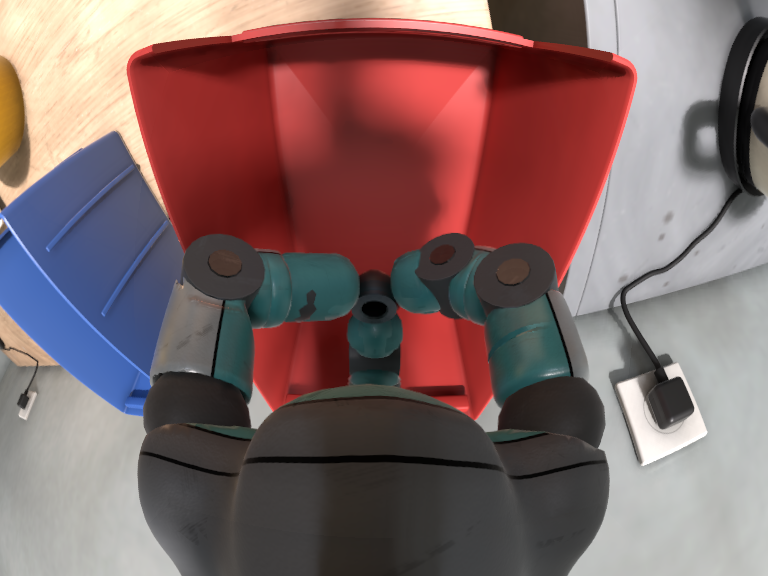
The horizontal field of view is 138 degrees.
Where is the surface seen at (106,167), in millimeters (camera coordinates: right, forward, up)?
(-204, 159, 88)

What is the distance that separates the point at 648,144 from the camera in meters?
0.162

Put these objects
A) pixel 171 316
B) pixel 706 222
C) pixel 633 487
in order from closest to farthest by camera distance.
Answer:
pixel 171 316 < pixel 633 487 < pixel 706 222

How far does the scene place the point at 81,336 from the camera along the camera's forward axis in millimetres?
223

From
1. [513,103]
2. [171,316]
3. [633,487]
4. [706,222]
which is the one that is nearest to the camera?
[171,316]

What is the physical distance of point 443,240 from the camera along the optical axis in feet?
0.338

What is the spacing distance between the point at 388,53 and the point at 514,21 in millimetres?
162

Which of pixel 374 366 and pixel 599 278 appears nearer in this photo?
pixel 374 366

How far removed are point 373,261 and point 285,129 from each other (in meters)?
0.129

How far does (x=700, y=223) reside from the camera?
0.204 m

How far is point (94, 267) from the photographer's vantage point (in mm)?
148

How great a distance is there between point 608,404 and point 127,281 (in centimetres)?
40.9

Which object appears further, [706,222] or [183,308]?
[706,222]

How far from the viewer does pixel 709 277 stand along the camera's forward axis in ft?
0.843

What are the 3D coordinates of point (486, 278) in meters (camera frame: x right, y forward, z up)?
(0.027, 0.082, 0.003)

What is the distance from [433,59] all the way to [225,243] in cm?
16.1

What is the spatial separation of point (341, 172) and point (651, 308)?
35.9 cm

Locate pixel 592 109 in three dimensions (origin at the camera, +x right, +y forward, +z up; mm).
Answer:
(71, 80, 61)

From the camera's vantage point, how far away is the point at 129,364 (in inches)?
11.15

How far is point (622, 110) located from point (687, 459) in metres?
0.301

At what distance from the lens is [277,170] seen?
19.7cm

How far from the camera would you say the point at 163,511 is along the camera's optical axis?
34 millimetres
